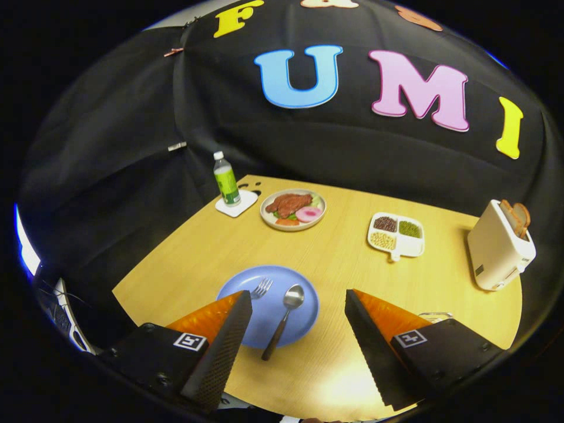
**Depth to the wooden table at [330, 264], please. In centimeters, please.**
40.6 cm.

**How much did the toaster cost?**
Can't tell from the photo.

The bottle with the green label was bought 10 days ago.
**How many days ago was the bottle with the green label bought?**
10 days ago.

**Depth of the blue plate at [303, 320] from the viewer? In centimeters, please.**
28.9 cm.

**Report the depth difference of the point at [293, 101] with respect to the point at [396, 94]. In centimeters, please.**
17.1 cm.

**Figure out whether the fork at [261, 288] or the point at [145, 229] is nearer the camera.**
The fork at [261, 288].

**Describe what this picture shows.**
A two-fingered gripper reaches over a wooden table set with a blue plate holding a fork and spoon, a plate of food, a divided white dish, a green-labelled bottle and a white toaster, with colourful letters on a black cloth behind.

